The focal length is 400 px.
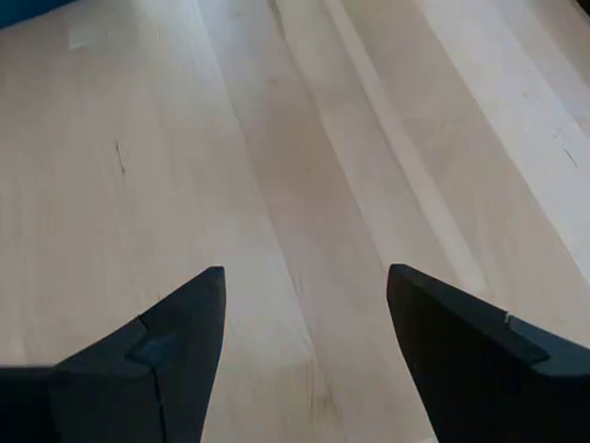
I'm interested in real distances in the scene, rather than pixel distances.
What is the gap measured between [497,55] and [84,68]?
27.5 cm

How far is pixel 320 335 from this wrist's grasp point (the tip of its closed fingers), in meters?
0.104

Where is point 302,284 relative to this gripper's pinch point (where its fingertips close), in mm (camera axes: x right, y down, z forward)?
(2, 16, 103)

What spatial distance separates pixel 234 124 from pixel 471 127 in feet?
0.476

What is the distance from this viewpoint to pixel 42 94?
250 millimetres

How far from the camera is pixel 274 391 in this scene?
19.5cm

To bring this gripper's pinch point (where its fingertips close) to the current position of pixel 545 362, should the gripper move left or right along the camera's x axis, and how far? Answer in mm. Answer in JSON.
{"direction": "right", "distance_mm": 35}

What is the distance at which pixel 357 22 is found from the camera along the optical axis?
10.86 inches

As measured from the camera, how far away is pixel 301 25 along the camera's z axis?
10.79 inches

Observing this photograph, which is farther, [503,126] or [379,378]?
[503,126]

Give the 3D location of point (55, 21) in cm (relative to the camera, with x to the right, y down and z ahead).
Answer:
(-17.2, -14.4, 27.1)

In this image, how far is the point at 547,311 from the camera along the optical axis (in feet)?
0.698

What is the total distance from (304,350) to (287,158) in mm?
110

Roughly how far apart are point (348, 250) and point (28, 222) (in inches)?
7.29

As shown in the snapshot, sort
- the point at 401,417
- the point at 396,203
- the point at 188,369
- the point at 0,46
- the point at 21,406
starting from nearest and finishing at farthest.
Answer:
the point at 21,406 < the point at 188,369 < the point at 401,417 < the point at 396,203 < the point at 0,46

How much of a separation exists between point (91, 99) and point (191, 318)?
232mm

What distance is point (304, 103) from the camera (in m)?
0.252

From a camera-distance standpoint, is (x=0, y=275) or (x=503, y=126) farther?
(x=503, y=126)

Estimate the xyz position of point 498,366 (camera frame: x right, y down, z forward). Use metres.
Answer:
(0.032, 0.023, 0.065)

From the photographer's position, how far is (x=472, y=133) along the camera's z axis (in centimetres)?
24.8

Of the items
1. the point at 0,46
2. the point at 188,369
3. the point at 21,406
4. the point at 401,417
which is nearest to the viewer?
the point at 21,406

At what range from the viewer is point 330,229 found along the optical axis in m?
0.224

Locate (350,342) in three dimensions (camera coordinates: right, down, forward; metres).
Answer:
(0.028, 0.061, 0.204)

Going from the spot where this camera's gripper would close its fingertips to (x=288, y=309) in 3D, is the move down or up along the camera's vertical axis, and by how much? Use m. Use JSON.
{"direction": "down", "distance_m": 0.028}

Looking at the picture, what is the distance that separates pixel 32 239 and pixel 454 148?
25.3 centimetres

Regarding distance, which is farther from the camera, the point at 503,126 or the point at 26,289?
the point at 503,126

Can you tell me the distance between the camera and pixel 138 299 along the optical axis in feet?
0.680
